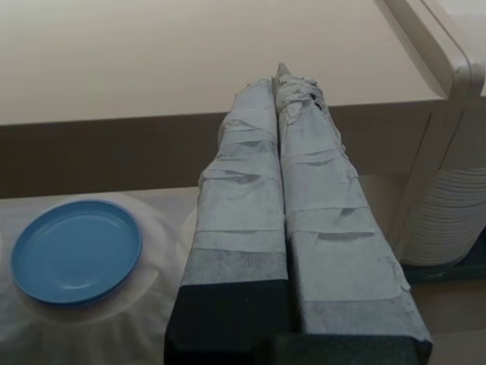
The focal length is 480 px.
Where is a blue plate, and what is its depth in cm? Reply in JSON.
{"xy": [78, 248], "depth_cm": 74.5}
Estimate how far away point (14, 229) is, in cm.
78.1
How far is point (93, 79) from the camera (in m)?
0.41
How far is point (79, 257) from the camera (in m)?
0.73
